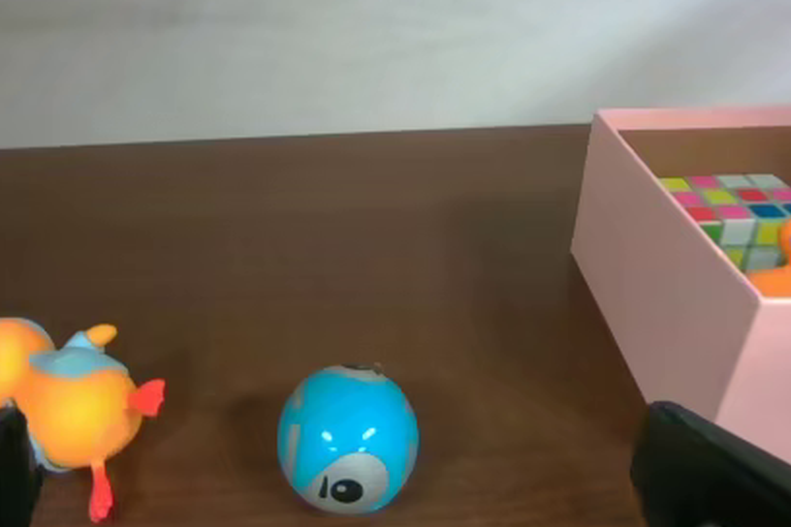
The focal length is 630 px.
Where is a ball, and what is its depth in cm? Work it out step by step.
Location: (349, 419)
Endpoints: (348, 365), (348, 514)
Apparent size = 514 − 365 = 149 px
Physical size ≈ 5.8 cm
Distance = focal length × physical size ÷ apparent size = 630 × 5.8 ÷ 149 = 24.5 cm
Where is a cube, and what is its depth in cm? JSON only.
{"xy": [741, 206], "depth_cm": 35.8}
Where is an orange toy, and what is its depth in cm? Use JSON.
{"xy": [70, 388], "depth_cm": 27.3}
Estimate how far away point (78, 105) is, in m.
0.608
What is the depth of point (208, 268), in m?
0.435
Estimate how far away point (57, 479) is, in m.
0.290
